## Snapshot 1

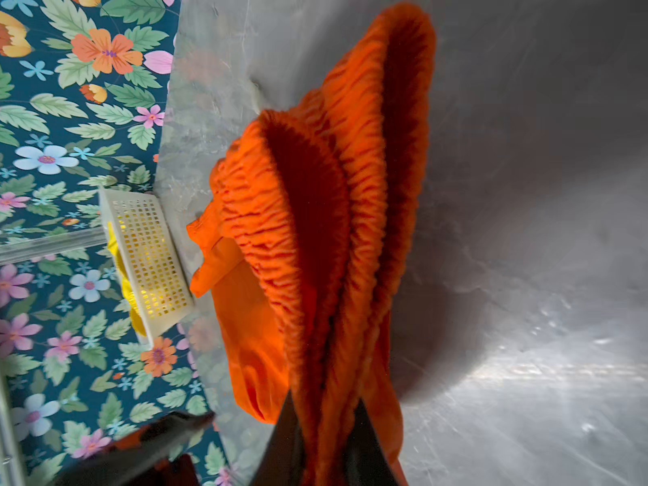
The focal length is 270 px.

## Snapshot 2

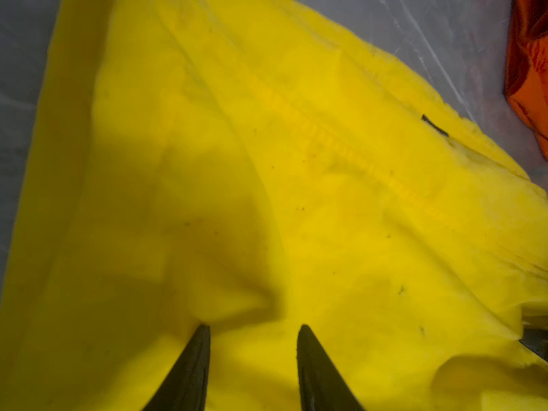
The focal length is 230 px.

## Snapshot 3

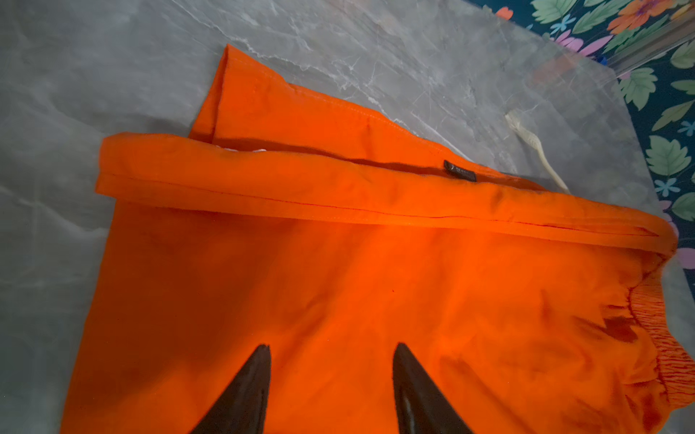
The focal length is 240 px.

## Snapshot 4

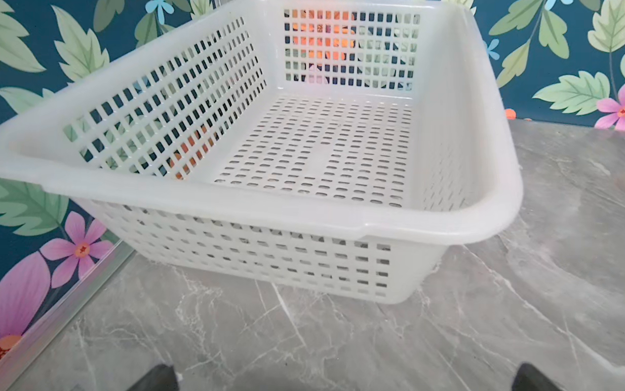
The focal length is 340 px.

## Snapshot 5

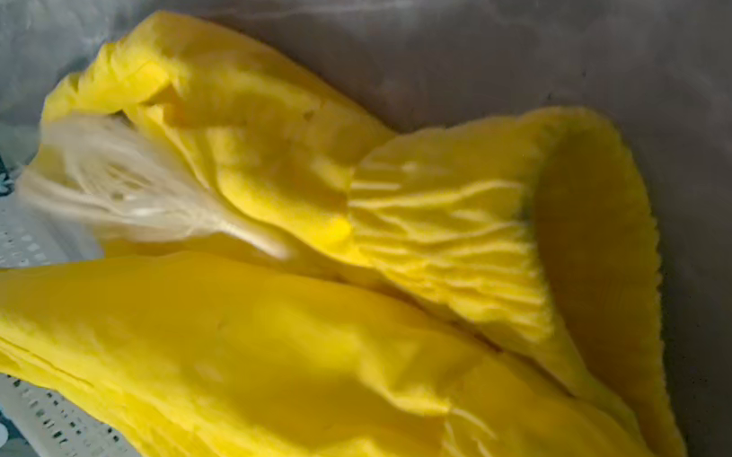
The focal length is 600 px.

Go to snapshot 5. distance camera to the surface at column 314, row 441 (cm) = 15.0
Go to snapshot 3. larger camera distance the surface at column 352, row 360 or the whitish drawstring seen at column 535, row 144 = whitish drawstring seen at column 535, row 144
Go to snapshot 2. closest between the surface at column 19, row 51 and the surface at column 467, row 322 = surface at column 19, row 51
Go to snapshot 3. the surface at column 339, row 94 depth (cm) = 21.1
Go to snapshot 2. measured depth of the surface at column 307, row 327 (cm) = 8.7
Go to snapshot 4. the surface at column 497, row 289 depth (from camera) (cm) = 21.8
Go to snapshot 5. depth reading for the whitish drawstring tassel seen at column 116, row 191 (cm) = 23.8
